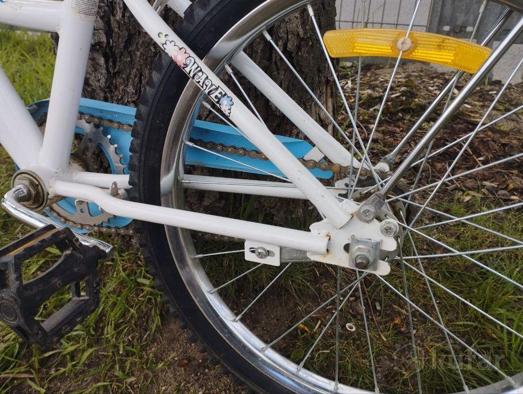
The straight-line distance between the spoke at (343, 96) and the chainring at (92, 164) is 35.8cm.
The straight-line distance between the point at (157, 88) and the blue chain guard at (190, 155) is 12.2cm.
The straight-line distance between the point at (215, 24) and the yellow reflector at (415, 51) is 19.1cm.
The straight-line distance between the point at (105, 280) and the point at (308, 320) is 27.9cm.
